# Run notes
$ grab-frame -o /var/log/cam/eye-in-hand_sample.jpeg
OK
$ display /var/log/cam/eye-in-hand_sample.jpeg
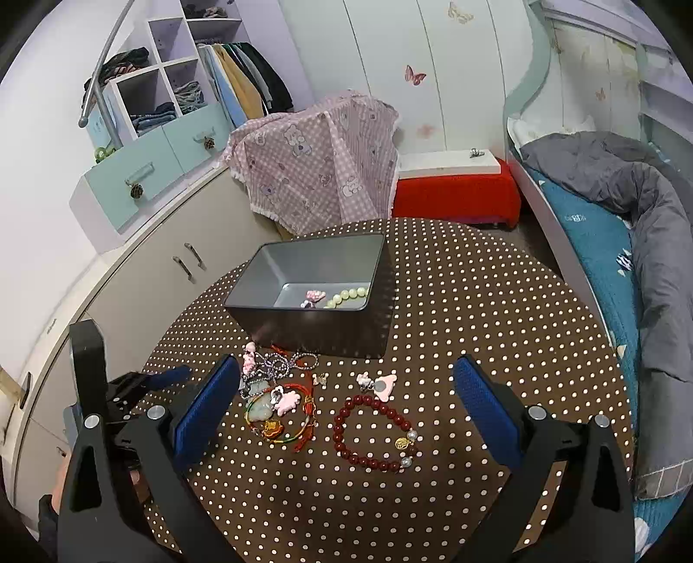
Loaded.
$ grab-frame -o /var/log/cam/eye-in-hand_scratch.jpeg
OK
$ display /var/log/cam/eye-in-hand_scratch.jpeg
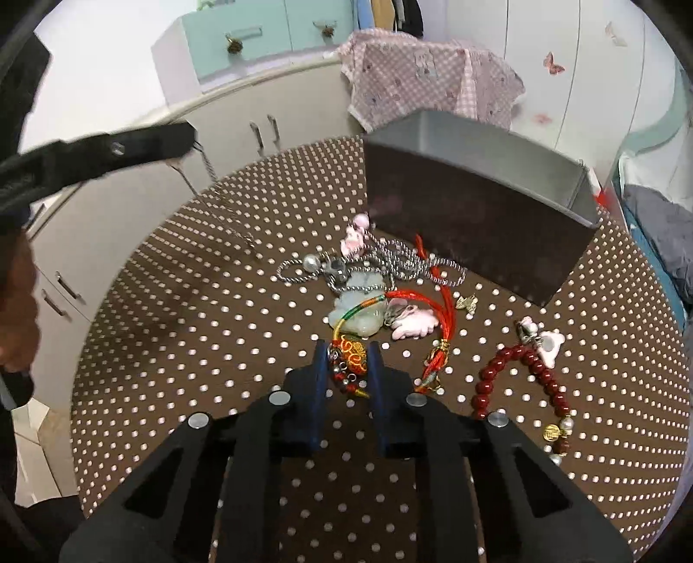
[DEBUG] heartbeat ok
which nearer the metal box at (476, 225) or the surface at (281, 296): The metal box at (476, 225).
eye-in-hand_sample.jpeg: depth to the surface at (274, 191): 107.7 centimetres.
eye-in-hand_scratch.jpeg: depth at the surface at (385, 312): 14.3 centimetres.
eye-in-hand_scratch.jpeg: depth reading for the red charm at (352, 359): 11.6 centimetres.
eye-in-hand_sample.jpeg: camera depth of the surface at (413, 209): 138.7 centimetres.
